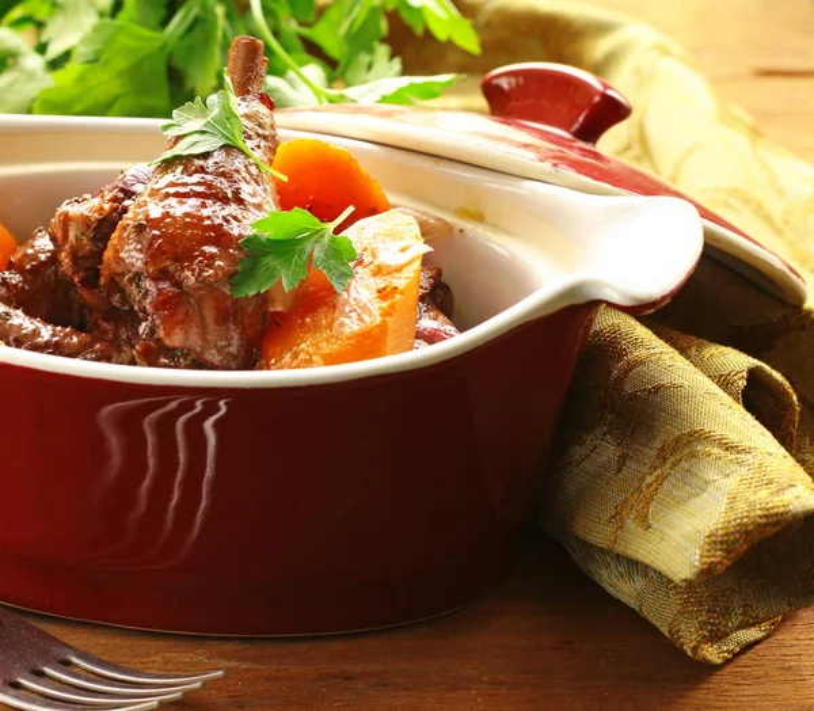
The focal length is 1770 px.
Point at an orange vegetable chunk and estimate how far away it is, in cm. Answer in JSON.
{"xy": [357, 305], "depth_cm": 45.2}
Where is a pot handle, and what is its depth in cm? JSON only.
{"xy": [555, 98], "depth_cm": 57.4}
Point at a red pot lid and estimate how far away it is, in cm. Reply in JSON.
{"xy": [543, 148], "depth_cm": 51.6}
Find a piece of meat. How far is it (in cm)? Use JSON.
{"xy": [197, 246], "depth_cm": 44.6}
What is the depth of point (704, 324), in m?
0.563
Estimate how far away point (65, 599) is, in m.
0.465
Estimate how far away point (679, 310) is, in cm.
56.6
